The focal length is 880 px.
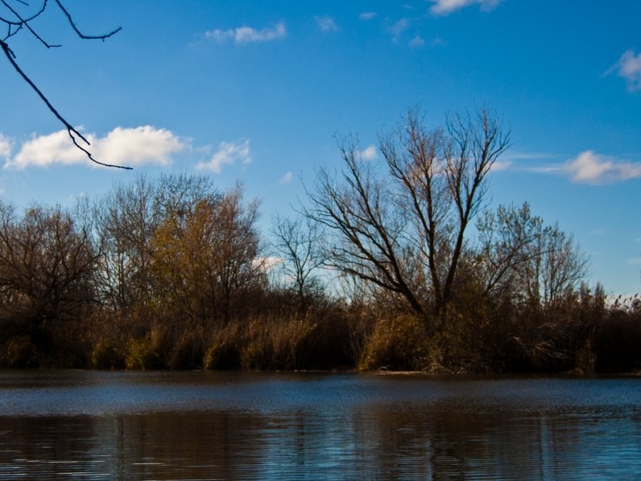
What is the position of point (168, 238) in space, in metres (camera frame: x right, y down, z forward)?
(-8.01, -0.08, 45.98)

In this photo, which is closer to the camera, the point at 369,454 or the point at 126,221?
the point at 369,454

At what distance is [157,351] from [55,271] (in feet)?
27.1

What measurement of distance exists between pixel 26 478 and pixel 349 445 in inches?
149

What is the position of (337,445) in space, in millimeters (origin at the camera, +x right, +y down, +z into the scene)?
(192, 2385, 10155)

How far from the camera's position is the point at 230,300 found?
43.6m

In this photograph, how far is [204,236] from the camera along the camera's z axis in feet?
147

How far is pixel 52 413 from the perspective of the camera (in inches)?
589

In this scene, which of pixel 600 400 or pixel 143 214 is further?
pixel 143 214

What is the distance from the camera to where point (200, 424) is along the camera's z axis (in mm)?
12634

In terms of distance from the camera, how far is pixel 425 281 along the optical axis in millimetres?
34363

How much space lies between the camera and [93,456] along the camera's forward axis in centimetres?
920

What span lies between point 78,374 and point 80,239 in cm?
1371

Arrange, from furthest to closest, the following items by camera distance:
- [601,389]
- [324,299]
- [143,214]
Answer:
[143,214]
[324,299]
[601,389]

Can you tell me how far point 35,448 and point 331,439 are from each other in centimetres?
352

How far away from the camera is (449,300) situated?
33.1m

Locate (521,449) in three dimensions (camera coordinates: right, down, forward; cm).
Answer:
(218, 227, 952)

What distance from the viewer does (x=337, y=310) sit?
37.6 m

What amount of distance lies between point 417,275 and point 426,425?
883 inches

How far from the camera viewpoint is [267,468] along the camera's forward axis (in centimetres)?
821

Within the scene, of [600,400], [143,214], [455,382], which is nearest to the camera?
[600,400]

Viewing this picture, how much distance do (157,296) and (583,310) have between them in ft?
75.2
